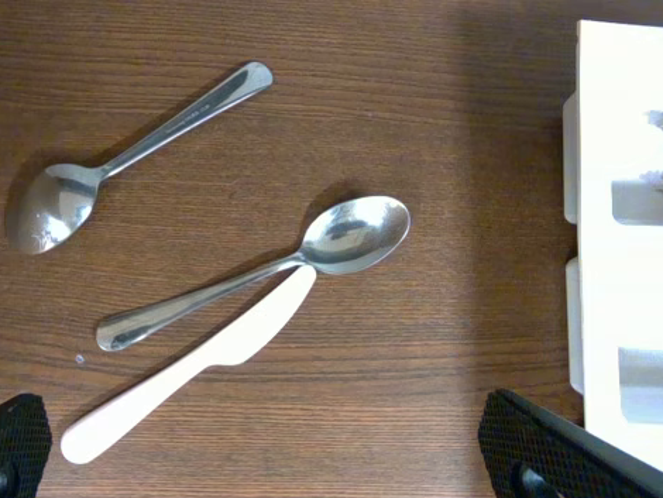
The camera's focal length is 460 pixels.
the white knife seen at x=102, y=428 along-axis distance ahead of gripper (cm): 11.8
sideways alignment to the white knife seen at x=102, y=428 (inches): 3.7 left
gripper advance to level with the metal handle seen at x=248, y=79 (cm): 23.6
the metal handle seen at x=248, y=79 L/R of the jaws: left
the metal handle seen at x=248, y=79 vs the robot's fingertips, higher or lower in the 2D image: higher
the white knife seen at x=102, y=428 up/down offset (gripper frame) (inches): 5.1 down
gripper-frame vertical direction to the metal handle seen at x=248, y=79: up
